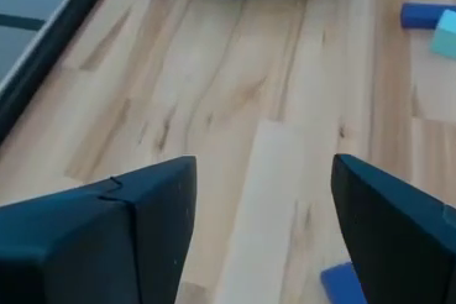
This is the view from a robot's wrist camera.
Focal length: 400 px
Could you tell me how far to the left or right the dark blue bar at pixel (x=346, y=292) is from the fingers? In inches, please.

2.7 inches right or so.

How far to go forward till I'm level with the dark blue bar at pixel (x=346, y=292)? In inches, please.

Roughly 4.2 inches ahead of the tips.

